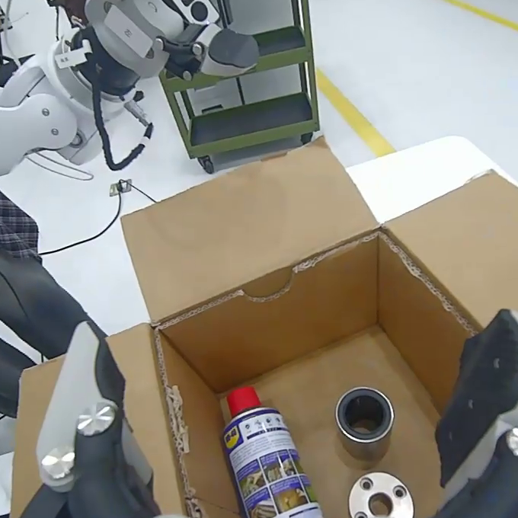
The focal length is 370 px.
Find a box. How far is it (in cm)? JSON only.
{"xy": [272, 282], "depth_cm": 34.3}
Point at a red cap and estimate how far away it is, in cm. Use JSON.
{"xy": [245, 399], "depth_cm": 37.9}
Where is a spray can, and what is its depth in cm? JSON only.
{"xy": [282, 511], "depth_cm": 29.7}
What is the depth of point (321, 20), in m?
2.911
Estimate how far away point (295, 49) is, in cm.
139.4
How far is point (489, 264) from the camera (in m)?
0.284
